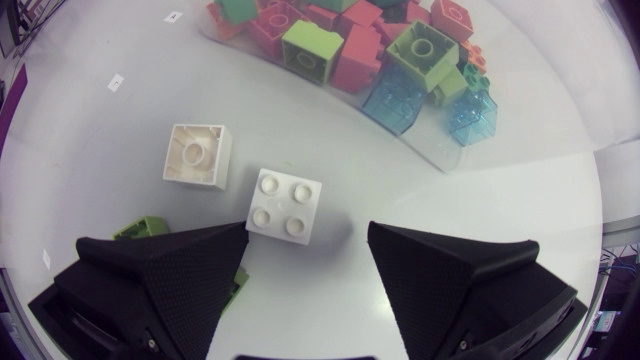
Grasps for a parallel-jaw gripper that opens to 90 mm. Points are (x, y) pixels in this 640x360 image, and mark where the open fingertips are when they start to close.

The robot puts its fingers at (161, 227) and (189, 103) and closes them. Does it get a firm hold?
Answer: No

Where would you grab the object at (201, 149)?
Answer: [[190, 217], [223, 110]]

